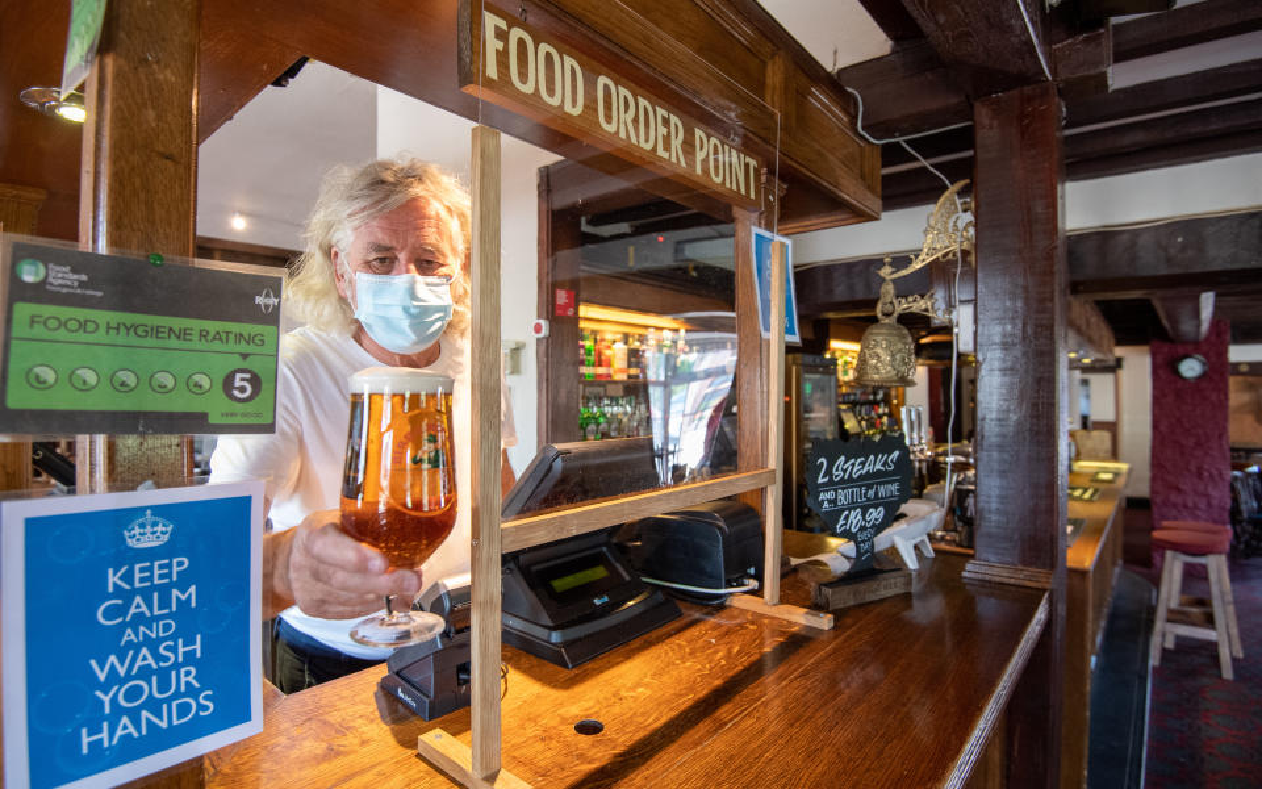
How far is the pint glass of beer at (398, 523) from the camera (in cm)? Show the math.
Endpoints: (398, 368), (398, 648)
True span: about 32.5 cm
Span in the image = 648 - 368 = 280 px
Focal length: about 670 px
Distance = focal length * true span / span in the image = 670 * 32.5 / 280 = 77.8 cm
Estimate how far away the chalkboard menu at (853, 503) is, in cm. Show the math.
Endpoints: (859, 438), (859, 573)
True span: about 33.7 cm
Span in the image = 573 - 438 = 135 px
Distance = focal length * true span / span in the image = 670 * 33.7 / 135 = 167.3 cm
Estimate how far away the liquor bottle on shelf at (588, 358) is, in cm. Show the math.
Endpoints: (589, 331), (587, 379)
True span: about 22.7 cm
Span in the image = sqrt((589 - 587)^2 + (379 - 331)^2) = 48 px
Distance = focal length * true span / span in the image = 670 * 22.7 / 48 = 316.9 cm
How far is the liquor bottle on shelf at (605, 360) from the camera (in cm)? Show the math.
Endpoints: (604, 336), (605, 380)
True span: about 19.8 cm
Span in the image = sqrt((605 - 604)^2 + (380 - 336)^2) = 44 px
Distance = focal length * true span / span in the image = 670 * 19.8 / 44 = 301.5 cm
